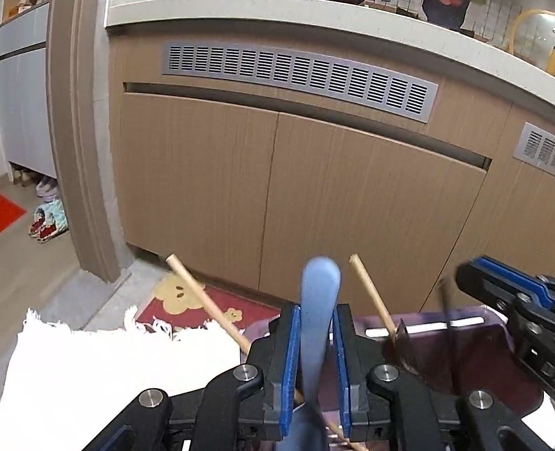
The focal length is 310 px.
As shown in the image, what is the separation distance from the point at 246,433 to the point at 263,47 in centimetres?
63.2

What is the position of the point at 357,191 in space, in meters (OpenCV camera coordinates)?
(0.168, -0.072, 0.639)

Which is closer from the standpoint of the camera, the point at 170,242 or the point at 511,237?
the point at 511,237

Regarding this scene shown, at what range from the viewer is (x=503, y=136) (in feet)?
1.535

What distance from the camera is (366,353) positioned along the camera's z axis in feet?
0.291

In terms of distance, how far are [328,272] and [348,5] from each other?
0.529 m

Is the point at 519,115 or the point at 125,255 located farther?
the point at 125,255

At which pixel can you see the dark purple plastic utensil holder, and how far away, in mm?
(487,359), 170 mm

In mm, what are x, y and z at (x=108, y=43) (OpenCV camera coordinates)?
(-467, -478, 638)

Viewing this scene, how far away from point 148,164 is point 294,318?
2.635ft

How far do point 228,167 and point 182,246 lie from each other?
13.04 inches

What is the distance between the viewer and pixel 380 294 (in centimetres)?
75.8

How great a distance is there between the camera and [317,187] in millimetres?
667

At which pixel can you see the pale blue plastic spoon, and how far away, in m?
(317, 323), 0.112 m

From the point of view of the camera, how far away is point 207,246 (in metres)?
0.877

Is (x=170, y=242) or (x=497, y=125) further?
(x=170, y=242)

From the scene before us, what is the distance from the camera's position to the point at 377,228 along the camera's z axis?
66.7 centimetres

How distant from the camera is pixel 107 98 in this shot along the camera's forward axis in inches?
28.55

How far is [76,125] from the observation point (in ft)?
2.163
